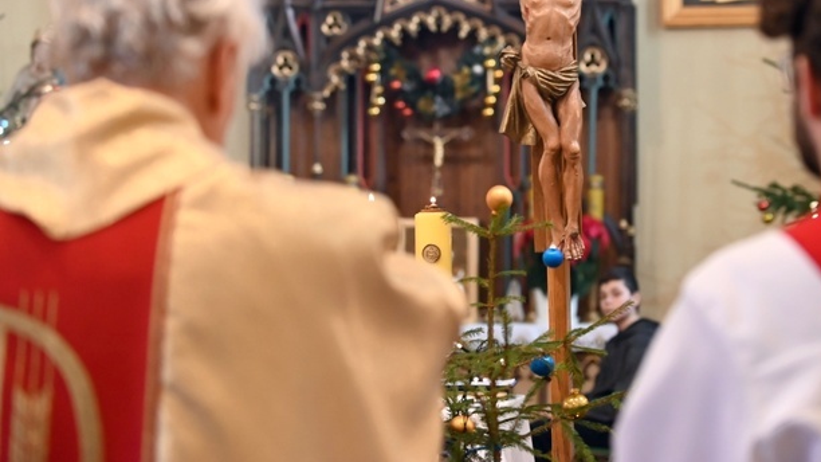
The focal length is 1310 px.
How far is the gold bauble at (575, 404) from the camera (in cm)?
318.4
